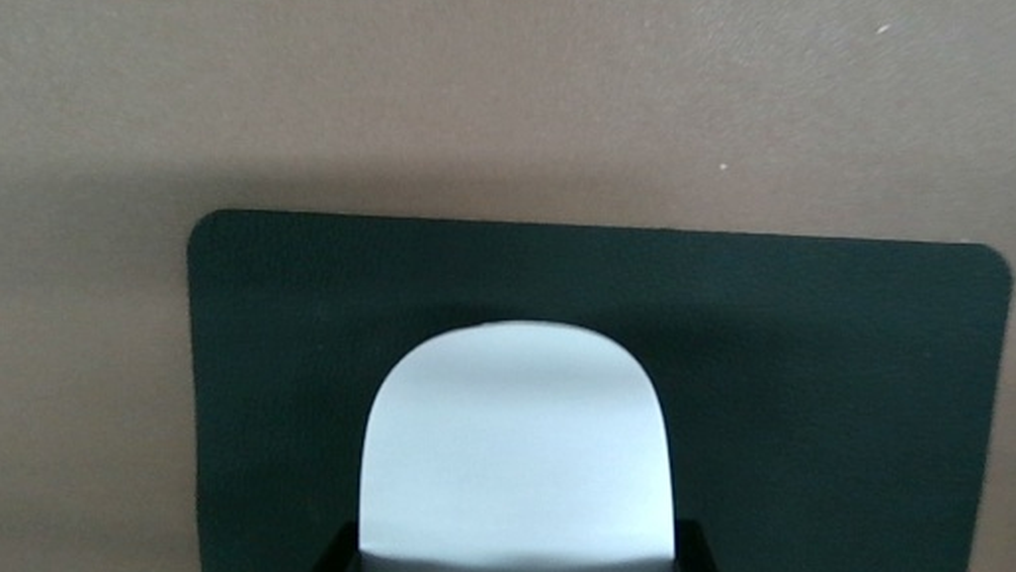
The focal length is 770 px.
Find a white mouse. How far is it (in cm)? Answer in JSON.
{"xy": [516, 543], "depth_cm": 14.3}
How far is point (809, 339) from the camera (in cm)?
19.4
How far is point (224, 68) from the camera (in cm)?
18.2
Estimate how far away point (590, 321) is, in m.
0.193
